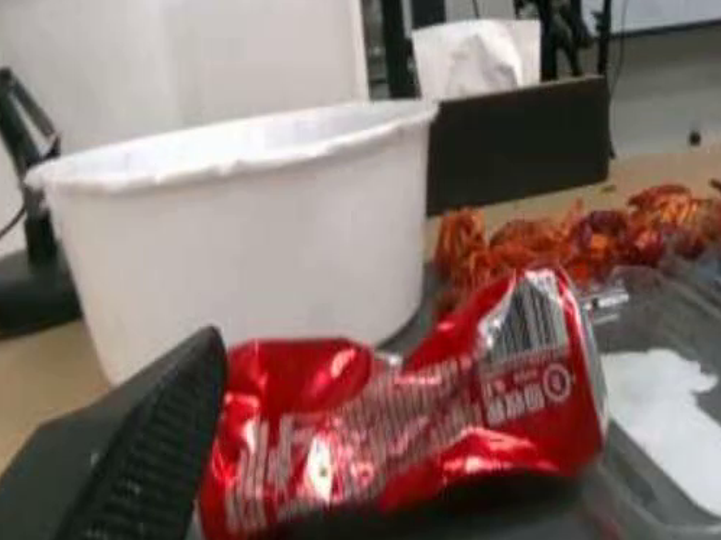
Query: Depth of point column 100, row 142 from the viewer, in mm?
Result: I'd estimate 742 millimeters.
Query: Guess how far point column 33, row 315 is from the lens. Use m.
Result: Its depth is about 0.547 meters.
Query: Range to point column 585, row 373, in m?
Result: Roughly 0.225 meters from the viewpoint.
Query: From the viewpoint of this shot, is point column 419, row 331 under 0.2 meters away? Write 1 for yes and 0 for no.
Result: 0
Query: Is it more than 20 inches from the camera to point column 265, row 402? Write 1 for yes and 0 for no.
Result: 0
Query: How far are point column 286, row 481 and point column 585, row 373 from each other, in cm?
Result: I get 10.0 centimeters.
